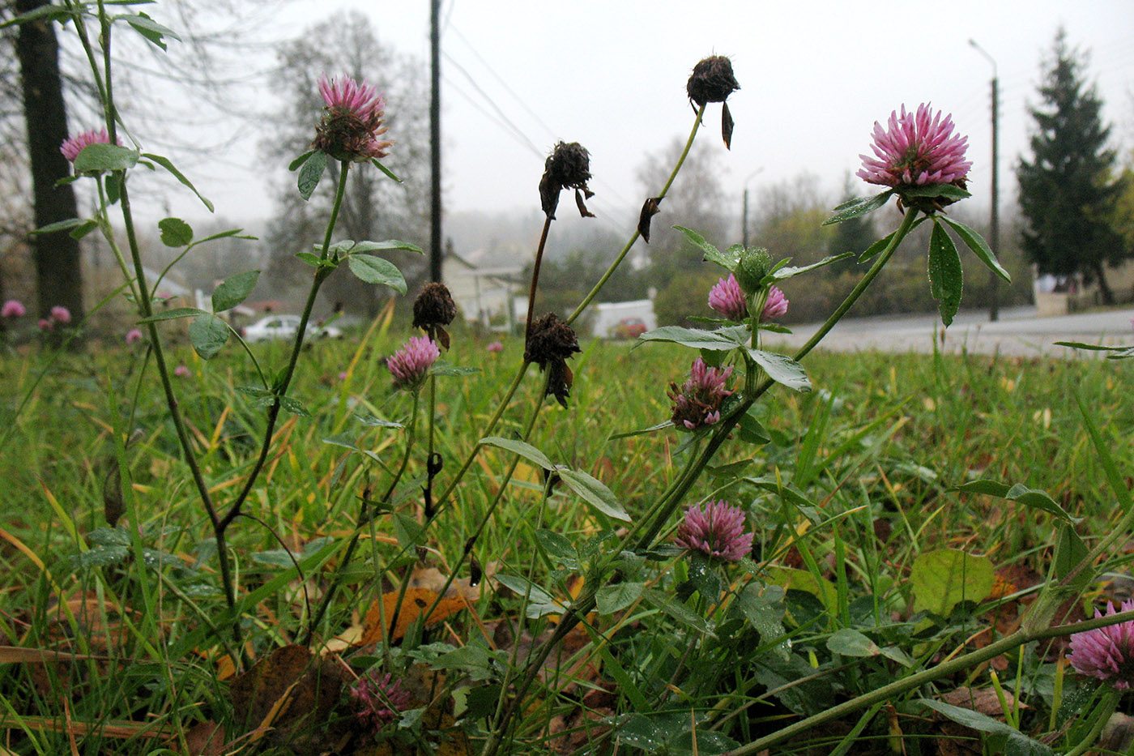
Is the brown dead leaf on ground located at column 287, row 695 small enough across to fit a 10 centimetres opening? Answer yes or no.
Answer: Yes.
Would you say the pink clover flower head located at column 916, row 151 is wider than 6.6 centimetres? Answer yes or no.
Answer: No.
Where along the depth axis is the pink clover flower head located at column 916, row 151, counting from the camera in cm? No need to be exact. Digits only.
Answer: 24
between the yellow-orange fallen leaf located at column 407, row 612 and the hairy plant stem located at column 569, row 320 which is further from camera
Answer: yellow-orange fallen leaf
